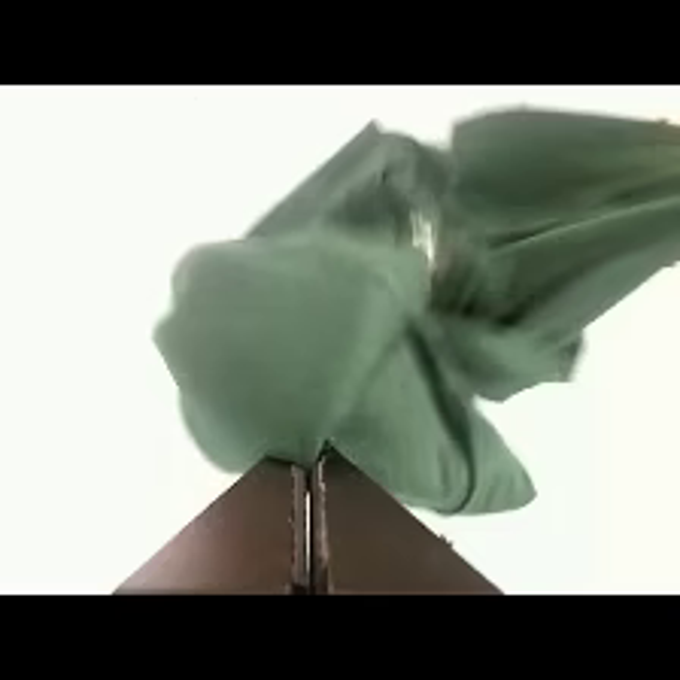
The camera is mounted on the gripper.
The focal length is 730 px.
- Does the point at [59, 435] sit beyond the 0.19 m mark from the camera?
= yes
- The point at [80, 465] closer than 0.35 m to the lens?
= no
- How far apart, point to point, are the point at [56, 411] and the point at [71, 402]? Use metres. Digits only.
= 0.011
- What is the distance between the point at [77, 411] and the point at [62, 557], measured point to point? Use metres. Digits only.
= 0.090
- How far is the point at [89, 499] from me, looking through this camera? Use metres. Digits only.
= 0.460
- distance from camera to the point at [77, 411]? Use metres. Digits only.
= 0.466
- The point at [56, 411] — depth? Use metres. Digits only.
= 0.460
- Tell me how far into the scene the point at [71, 402] sits, measured from the camera. Use metres. Digits only.
= 0.465
